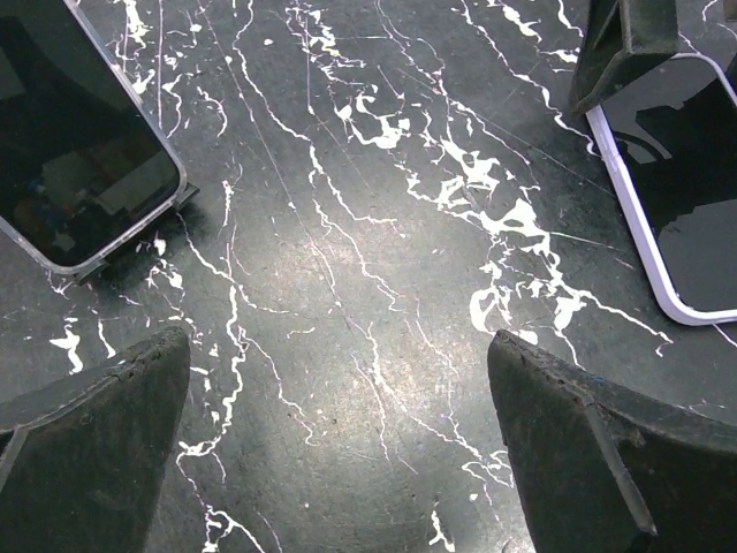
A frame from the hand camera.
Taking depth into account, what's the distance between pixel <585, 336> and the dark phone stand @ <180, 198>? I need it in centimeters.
20.2

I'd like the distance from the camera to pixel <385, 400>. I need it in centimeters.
21.8

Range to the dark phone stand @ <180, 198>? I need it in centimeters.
23.9

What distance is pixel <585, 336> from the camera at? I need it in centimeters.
23.1

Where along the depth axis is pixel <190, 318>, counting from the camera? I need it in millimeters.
232

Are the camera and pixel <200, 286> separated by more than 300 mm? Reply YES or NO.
NO

